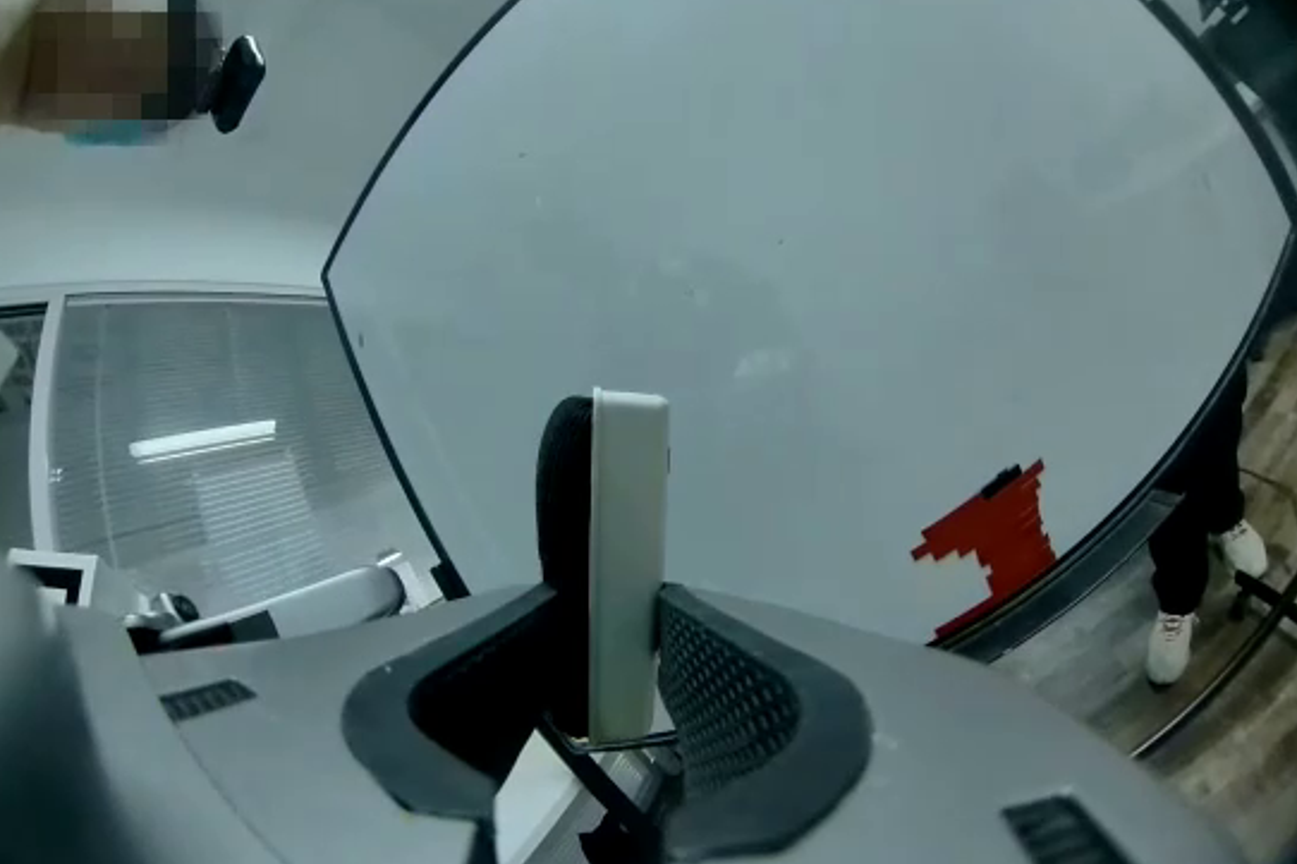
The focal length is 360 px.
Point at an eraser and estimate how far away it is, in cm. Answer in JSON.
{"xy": [628, 510], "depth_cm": 10.3}
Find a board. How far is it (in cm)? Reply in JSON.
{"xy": [850, 199], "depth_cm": 19.9}
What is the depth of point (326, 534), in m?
0.902
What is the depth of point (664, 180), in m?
0.256
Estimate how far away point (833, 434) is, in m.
0.225
